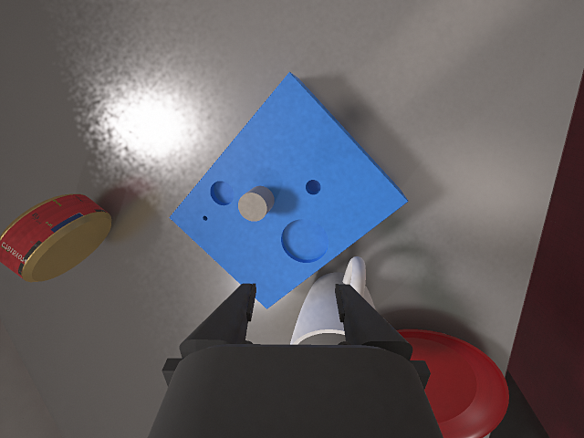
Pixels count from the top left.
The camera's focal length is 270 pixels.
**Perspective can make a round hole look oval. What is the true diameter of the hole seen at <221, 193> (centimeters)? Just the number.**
2.0

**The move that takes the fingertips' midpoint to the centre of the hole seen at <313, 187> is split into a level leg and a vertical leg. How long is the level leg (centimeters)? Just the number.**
3.8

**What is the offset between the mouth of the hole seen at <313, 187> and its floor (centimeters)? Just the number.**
1.0

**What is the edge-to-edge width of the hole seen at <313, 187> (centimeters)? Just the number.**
1.1

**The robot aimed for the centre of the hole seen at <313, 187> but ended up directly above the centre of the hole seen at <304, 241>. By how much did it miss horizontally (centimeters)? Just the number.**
4.5

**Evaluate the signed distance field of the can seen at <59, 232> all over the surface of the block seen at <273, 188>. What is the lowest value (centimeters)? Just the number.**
7.6

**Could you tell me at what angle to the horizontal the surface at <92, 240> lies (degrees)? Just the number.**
90

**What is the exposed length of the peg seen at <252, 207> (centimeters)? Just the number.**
2.1

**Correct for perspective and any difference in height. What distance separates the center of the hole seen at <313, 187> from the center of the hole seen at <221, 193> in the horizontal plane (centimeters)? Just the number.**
7.4

